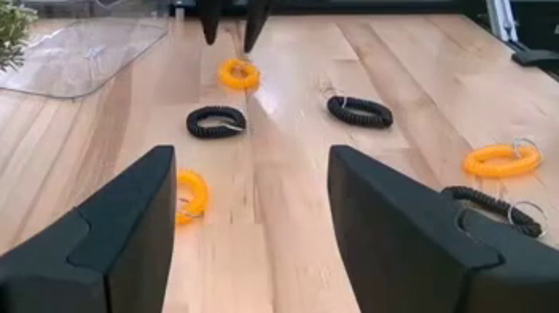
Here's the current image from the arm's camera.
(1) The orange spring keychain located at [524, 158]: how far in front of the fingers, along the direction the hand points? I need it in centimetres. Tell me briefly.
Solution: 27.3 centimetres along the approach axis.
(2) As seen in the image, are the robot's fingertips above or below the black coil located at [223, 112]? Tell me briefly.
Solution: The robot's fingertips appear below the black coil located at [223, 112] in the image.
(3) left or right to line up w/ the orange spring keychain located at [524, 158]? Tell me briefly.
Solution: Confirmed: right.
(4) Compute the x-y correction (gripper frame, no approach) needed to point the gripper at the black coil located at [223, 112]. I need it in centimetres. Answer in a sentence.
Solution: Move the gripper 0.3 centimetres to the right and 13.7 centimetres down.
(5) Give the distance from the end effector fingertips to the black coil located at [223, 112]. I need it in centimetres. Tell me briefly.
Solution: 37.7 centimetres.
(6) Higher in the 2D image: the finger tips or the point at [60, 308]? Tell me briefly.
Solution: The finger tips are higher in the 2D image.
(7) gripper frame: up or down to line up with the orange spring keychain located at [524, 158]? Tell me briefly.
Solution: Move the gripper down.
